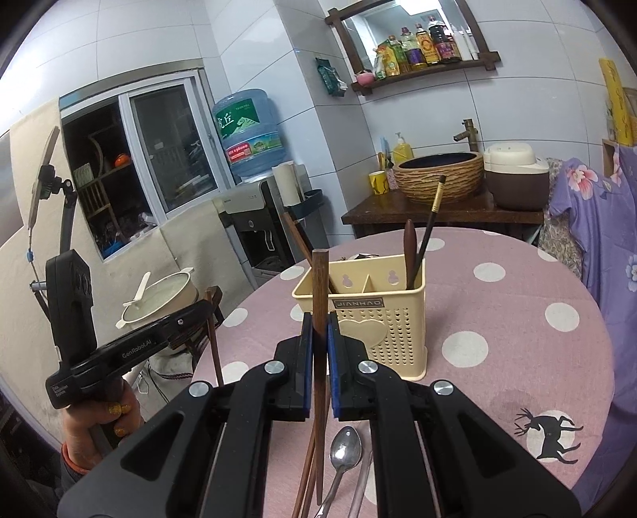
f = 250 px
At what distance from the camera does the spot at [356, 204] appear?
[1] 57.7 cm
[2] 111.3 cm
2
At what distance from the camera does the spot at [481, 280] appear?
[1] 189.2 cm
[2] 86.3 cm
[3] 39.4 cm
3
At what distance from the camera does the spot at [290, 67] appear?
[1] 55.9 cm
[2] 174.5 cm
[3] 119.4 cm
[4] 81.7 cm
4
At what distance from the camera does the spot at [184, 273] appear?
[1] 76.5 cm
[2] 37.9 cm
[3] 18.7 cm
1
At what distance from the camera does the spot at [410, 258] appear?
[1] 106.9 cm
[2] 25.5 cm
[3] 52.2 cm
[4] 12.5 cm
2
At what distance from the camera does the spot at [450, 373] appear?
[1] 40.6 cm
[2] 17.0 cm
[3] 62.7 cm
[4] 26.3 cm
4
